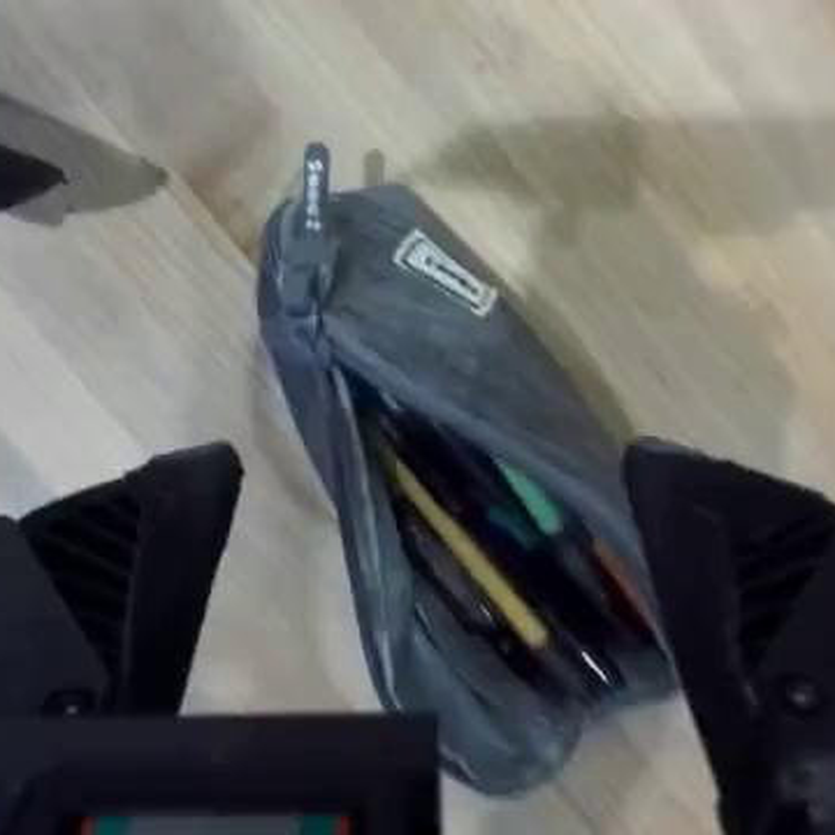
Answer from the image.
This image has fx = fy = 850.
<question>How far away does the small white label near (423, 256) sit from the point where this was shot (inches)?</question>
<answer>Approximately 11.5 inches.</answer>
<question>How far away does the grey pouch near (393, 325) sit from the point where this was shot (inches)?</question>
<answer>Approximately 10.2 inches.</answer>
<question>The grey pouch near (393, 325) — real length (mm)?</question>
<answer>Approximately 228 millimeters.</answer>
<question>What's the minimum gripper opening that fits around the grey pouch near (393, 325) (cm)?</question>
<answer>Approximately 8.8 centimeters.</answer>
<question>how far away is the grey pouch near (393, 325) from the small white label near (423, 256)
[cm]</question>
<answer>Approximately 4.4 centimeters.</answer>
